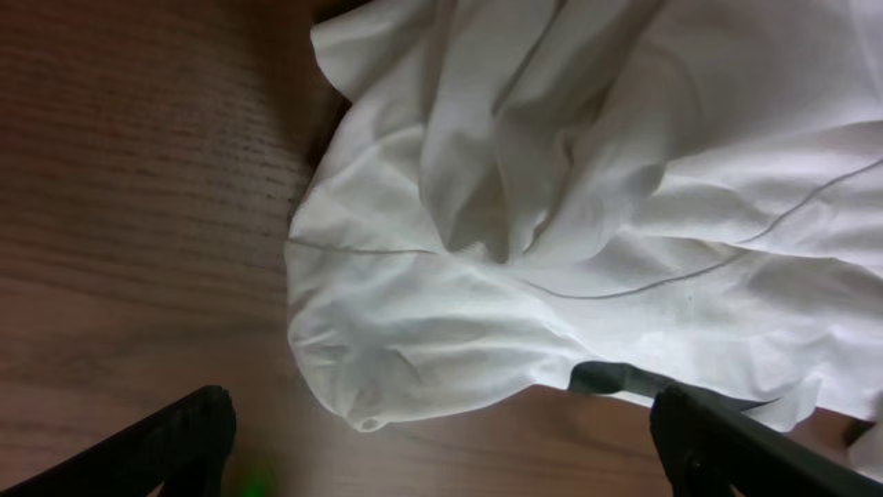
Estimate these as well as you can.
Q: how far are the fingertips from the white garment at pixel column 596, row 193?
5.4 cm in a straight line.
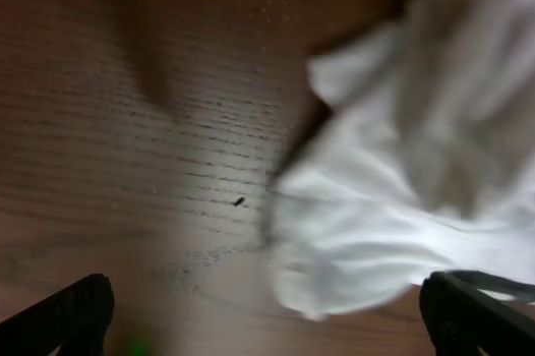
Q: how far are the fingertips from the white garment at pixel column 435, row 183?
9.9 cm in a straight line.
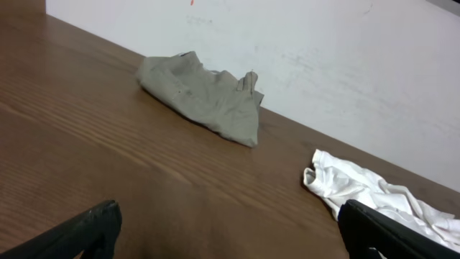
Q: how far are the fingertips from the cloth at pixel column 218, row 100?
37.9 cm in a straight line.
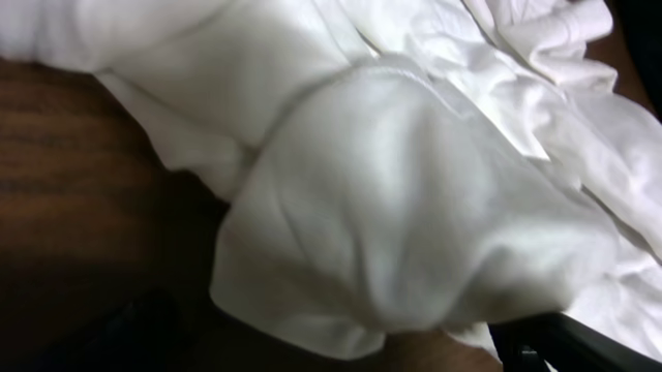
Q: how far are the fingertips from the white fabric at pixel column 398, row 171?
4.3 cm in a straight line.
